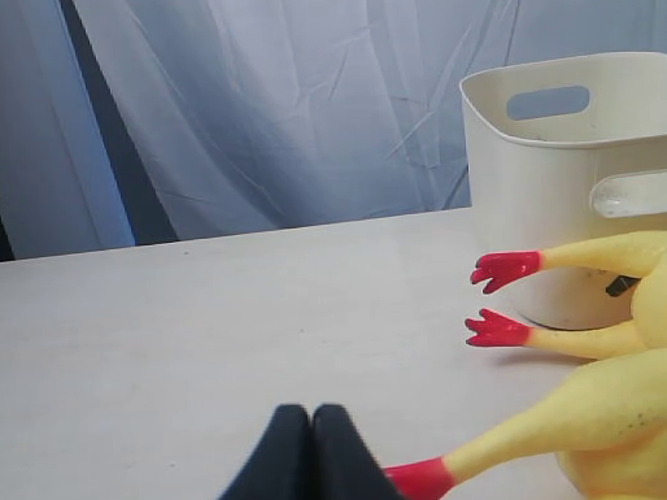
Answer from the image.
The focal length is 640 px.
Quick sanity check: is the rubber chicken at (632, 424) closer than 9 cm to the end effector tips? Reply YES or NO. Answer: NO
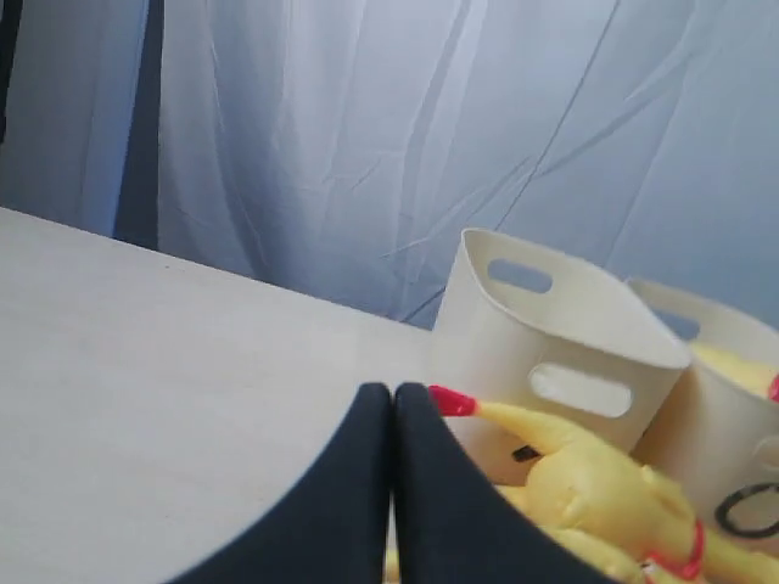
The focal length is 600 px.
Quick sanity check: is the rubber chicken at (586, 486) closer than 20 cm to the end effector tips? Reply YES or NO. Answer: NO
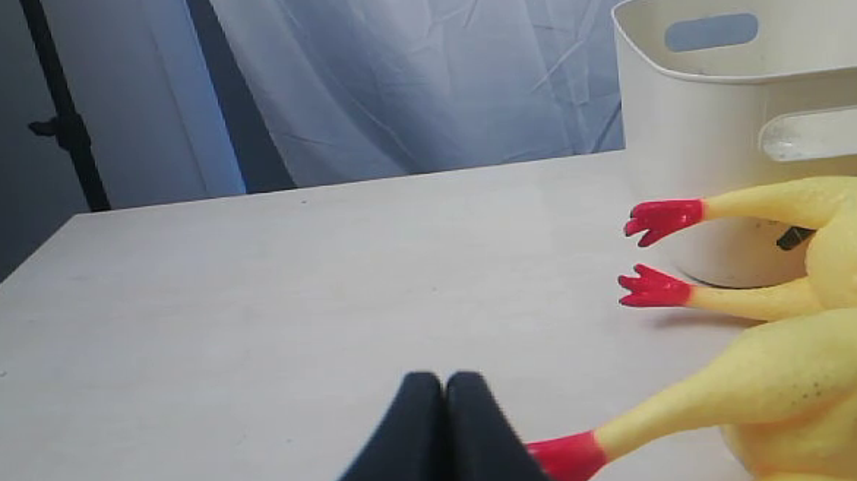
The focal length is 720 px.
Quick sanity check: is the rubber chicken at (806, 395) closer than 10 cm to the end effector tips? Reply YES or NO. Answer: NO
